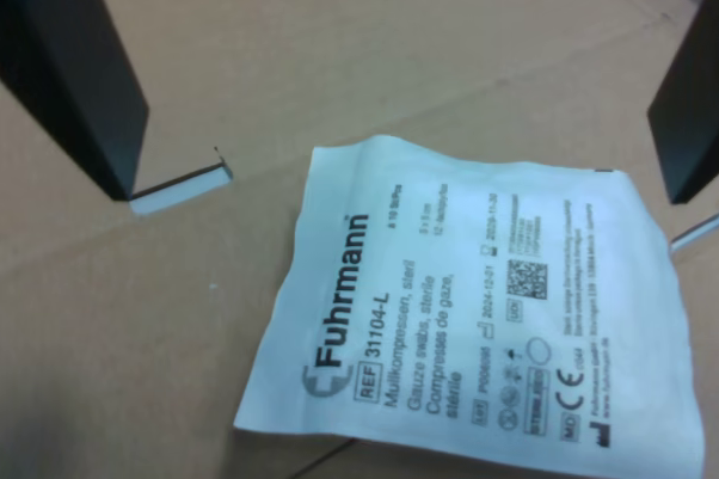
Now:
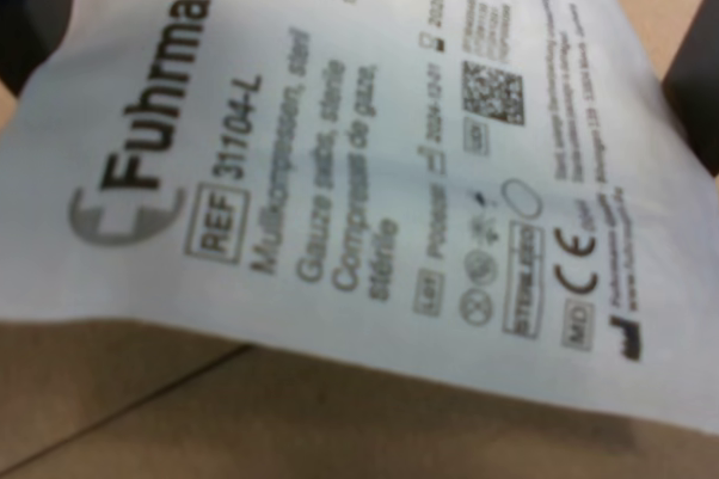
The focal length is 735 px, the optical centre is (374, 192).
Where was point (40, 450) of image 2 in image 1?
out of view
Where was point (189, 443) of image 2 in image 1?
out of view
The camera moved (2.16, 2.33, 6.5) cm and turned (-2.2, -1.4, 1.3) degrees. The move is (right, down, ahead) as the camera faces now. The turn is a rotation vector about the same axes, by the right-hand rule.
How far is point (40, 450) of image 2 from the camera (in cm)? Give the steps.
Same point in image 1: out of view, so can't triangulate
Depth ≈ 8.7 cm
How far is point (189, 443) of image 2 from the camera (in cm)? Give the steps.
Same point in image 1: out of view, so can't triangulate
Depth ≈ 8.9 cm
